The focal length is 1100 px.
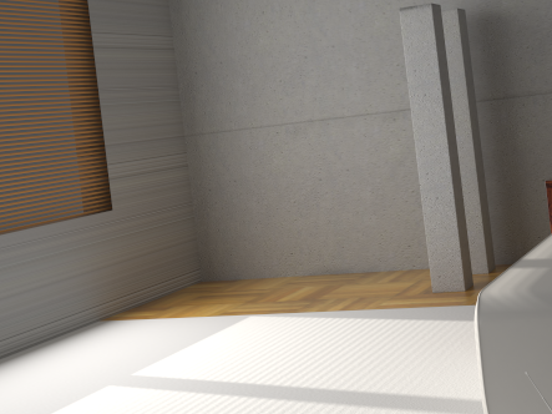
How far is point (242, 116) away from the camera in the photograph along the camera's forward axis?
7961 millimetres

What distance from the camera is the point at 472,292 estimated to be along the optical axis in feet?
21.0

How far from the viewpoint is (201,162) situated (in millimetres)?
8139

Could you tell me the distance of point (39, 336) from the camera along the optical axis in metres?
6.44

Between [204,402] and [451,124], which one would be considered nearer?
[204,402]

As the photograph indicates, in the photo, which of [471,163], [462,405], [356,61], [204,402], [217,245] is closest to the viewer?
[462,405]

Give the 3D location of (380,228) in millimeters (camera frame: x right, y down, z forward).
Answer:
(724, 147, 7636)

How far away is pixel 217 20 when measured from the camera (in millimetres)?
7952

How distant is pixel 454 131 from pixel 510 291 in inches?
130

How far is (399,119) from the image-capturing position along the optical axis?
7488 mm

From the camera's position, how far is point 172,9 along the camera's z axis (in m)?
8.09

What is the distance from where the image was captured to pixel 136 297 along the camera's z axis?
7.41 meters

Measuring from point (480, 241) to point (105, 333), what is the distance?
2.40 meters

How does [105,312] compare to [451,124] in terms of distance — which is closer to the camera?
[451,124]

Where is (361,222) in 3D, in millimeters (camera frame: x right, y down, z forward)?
(598, 105, 7683)

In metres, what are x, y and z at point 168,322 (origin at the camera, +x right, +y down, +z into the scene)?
(-0.64, 0.68, 6.64)

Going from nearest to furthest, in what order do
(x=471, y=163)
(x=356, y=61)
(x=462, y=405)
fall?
1. (x=462, y=405)
2. (x=471, y=163)
3. (x=356, y=61)

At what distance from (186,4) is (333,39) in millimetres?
1189

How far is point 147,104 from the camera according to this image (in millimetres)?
7723

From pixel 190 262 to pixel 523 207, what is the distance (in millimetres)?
2457

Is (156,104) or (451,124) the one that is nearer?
(451,124)

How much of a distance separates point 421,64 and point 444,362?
2214mm

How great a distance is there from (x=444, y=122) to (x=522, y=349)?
3.26 meters
